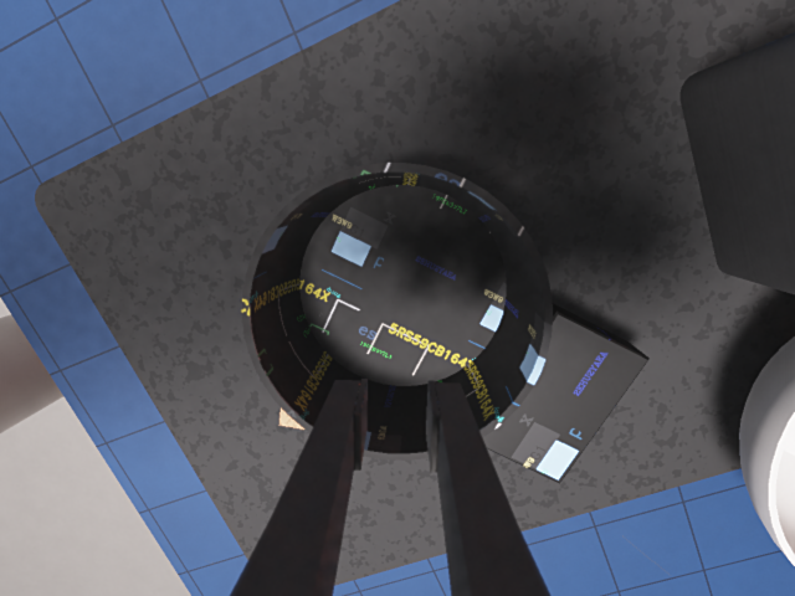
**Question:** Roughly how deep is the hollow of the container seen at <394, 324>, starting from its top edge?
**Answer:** approx. 1.8 in

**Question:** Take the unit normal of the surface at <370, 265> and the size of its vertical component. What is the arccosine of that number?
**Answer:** approx. 0 degrees

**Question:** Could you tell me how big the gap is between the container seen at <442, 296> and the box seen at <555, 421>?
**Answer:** approx. 0.2 in

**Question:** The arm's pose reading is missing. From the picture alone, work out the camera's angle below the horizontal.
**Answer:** approx. 75 degrees

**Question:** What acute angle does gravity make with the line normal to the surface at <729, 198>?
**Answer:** approx. 90 degrees

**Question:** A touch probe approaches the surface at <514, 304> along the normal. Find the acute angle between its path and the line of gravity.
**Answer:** approx. 81 degrees

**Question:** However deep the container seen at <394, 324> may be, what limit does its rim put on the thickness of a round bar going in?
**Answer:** approx. 3.8 in

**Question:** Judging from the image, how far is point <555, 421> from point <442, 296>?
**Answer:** approx. 2.7 in

